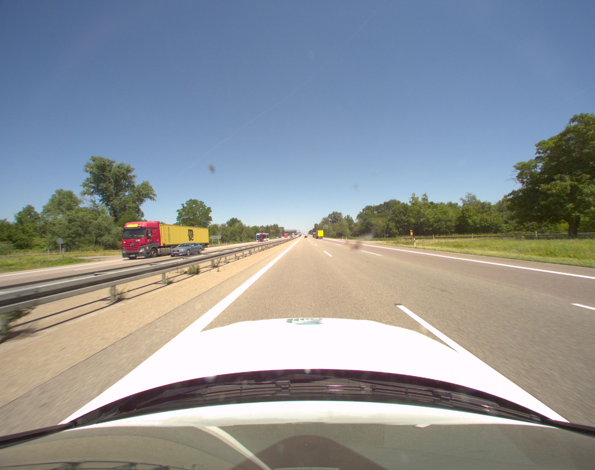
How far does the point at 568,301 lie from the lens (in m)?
4.91

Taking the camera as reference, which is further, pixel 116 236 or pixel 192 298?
pixel 116 236

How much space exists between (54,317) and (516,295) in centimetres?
1008

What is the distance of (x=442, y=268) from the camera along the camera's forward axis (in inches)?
392

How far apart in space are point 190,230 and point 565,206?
1688 inches

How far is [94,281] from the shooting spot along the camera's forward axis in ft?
15.5

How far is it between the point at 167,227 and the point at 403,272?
90.2ft

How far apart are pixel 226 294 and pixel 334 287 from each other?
303 centimetres

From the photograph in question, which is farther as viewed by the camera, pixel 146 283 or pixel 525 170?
pixel 525 170

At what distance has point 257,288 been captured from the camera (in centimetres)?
649

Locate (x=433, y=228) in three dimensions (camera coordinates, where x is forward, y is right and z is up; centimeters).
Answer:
(6438, 3813, 155)

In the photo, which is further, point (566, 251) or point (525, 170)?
point (525, 170)

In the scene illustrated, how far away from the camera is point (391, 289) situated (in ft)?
20.2

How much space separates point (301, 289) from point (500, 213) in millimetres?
66633

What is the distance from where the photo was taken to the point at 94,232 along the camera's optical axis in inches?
2148

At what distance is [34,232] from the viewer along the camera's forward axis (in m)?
56.7

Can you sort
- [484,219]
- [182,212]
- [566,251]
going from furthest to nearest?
[182,212], [484,219], [566,251]

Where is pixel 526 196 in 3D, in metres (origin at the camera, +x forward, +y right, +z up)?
(26.30, 26.51, 4.38)

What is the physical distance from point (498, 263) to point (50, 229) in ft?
248

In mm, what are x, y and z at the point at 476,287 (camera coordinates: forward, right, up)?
(6333, 4962, -1510)

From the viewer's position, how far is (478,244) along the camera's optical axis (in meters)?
22.7

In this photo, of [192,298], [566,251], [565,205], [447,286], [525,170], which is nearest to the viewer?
[192,298]

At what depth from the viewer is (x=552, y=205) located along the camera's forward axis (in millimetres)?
22571
